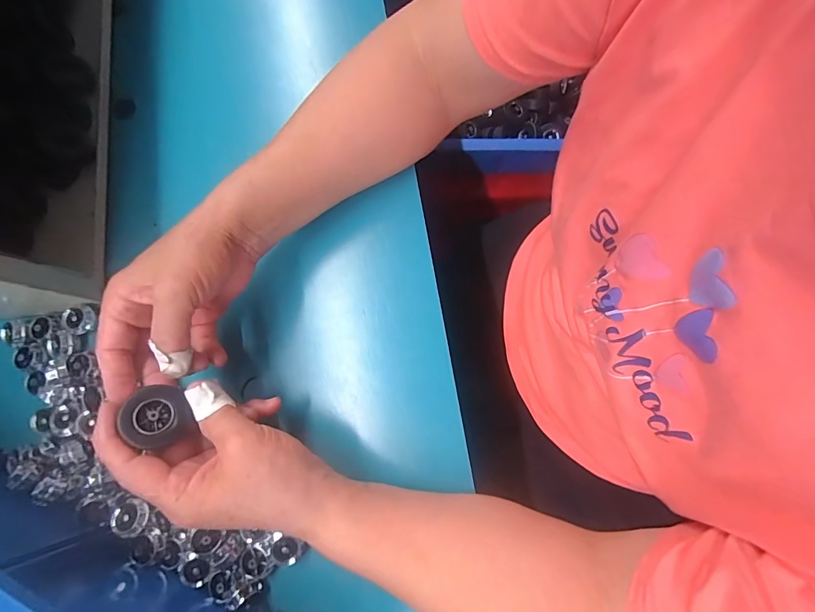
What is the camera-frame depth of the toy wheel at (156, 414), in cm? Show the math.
Edges: (116, 422), (196, 422)
Real span across the view ~ 4.9 cm
Apparent span = 196 - 116 = 80 px
Focal length ~ 410 px
Depth = focal length * real span / apparent span = 410 * 4.9 / 80 = 25.1 cm
